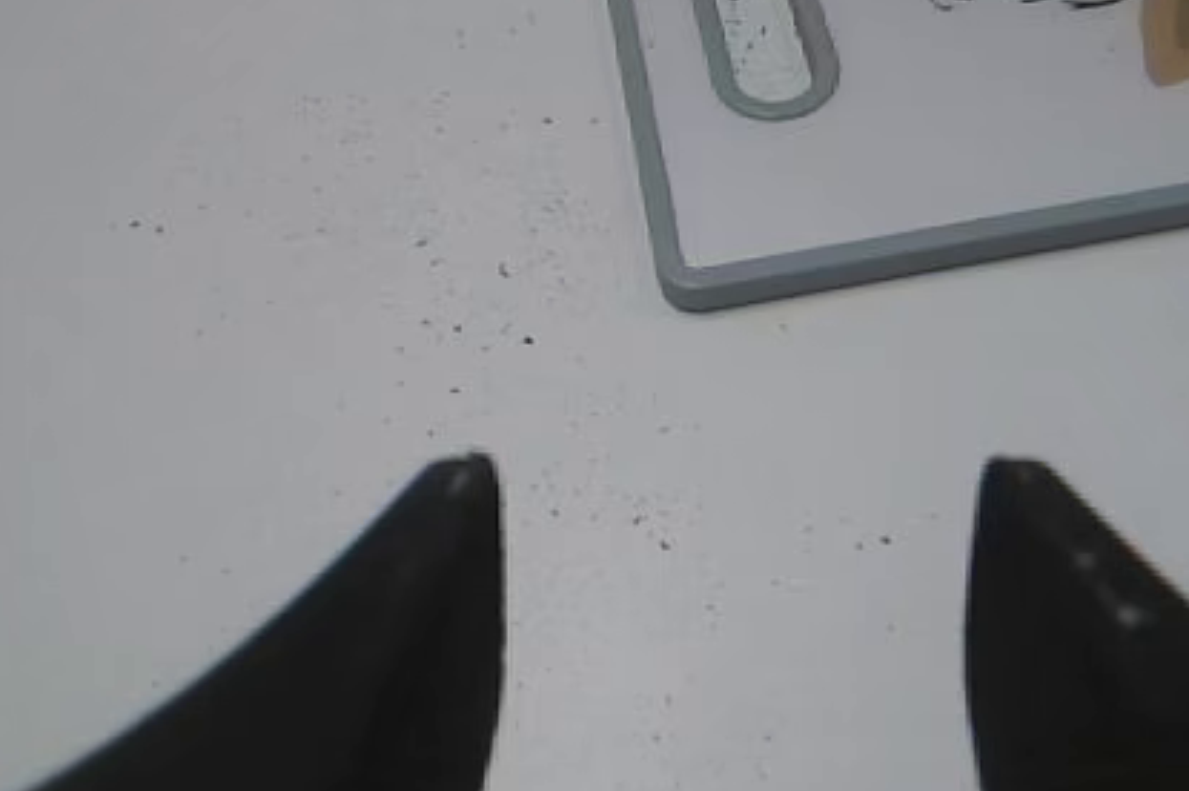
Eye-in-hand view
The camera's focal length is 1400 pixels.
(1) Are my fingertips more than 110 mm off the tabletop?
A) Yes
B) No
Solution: A
